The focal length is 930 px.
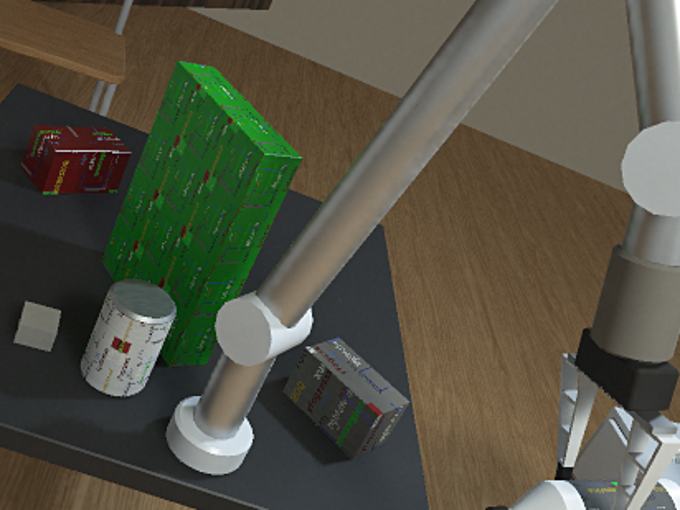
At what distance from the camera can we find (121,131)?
1.540 metres

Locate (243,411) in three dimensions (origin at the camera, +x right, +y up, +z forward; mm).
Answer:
(-98, -159, 945)

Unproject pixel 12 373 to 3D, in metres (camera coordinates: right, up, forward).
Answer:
(-0.339, -0.123, 0.951)

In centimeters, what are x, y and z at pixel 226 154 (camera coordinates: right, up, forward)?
(-12.2, 10.8, 99.5)

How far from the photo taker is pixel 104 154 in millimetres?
1297

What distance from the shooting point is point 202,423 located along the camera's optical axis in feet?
3.115

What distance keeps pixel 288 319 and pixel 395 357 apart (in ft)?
1.500

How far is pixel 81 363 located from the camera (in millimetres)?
995

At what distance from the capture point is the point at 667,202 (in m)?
0.667

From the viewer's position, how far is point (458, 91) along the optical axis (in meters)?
0.746

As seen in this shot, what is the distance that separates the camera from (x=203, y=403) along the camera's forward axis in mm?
947

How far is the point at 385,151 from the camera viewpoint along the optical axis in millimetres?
783

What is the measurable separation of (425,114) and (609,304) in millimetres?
207

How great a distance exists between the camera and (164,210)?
1084 mm
